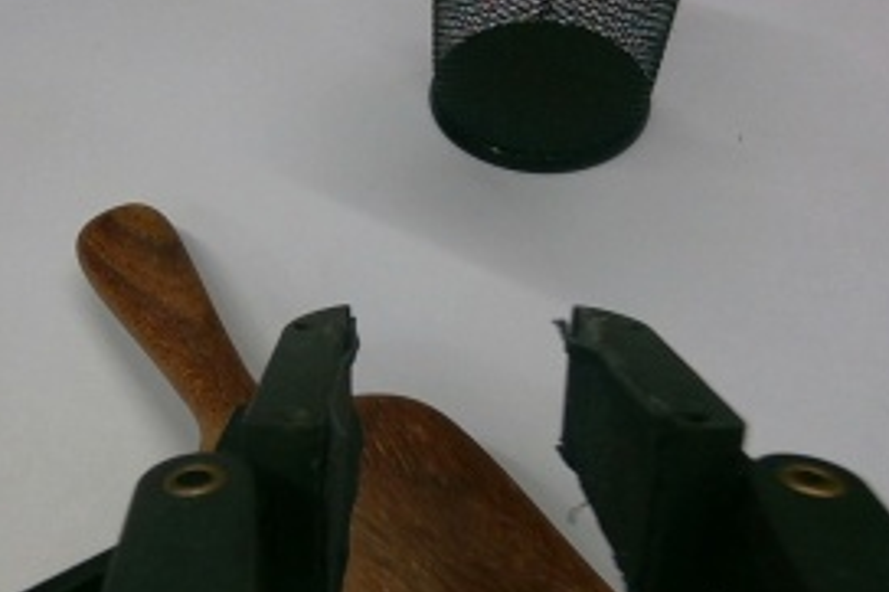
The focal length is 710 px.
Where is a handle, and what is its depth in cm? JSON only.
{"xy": [135, 260], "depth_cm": 20.7}
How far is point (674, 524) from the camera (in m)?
0.07
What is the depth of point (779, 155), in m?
0.25
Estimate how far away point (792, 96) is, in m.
0.27
